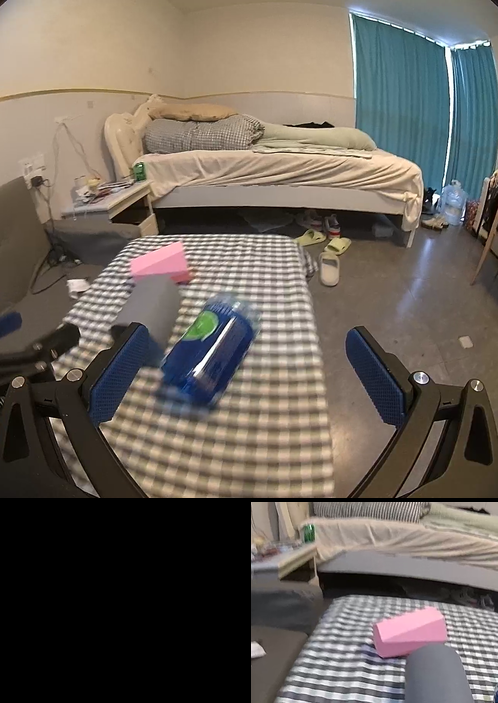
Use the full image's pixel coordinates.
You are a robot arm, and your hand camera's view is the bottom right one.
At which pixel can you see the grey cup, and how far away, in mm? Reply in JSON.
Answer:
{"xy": [438, 697], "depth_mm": 166}

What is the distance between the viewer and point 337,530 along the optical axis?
4.552 feet

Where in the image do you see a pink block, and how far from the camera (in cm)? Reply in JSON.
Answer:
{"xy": [409, 631], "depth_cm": 29.2}

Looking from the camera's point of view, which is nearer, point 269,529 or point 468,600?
point 269,529

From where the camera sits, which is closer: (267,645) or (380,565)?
(267,645)

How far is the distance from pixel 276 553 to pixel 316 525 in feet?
1.340

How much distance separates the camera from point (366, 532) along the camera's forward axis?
1373 millimetres

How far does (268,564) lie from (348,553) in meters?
0.569

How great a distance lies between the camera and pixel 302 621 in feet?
2.429

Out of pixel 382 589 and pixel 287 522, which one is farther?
pixel 382 589

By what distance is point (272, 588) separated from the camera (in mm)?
735

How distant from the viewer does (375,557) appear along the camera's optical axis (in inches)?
54.71

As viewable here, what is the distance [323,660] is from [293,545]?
1.076 metres

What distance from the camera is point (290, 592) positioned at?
72.2cm

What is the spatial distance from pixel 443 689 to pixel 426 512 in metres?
1.720

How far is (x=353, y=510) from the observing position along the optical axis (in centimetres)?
147.4

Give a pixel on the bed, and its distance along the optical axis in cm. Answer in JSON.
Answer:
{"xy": [445, 546], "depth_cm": 129.8}

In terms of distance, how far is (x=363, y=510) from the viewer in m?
1.460

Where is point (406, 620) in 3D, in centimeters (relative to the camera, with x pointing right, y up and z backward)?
(4.3, -2.4, -30.4)

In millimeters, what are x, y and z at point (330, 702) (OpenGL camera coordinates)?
(-53, -113, -235)
